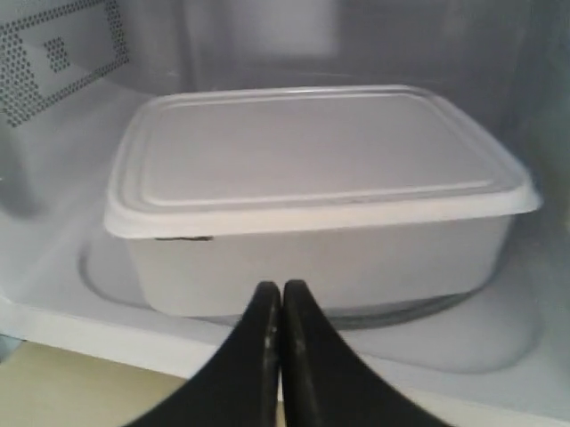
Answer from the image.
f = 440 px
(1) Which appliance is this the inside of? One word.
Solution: Microwave
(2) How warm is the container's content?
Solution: The photo can't show how warm the content is.
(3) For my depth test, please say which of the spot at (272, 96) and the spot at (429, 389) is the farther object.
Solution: Seen from the camera, of the spot at (272, 96) and the spot at (429, 389) the further one is the spot at (272, 96).
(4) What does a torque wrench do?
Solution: It tightens a bolt or nut to a chosen torque.
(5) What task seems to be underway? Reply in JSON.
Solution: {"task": "putting a lidded container into a microwave or taking it out"}
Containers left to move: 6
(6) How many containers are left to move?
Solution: 6 containers
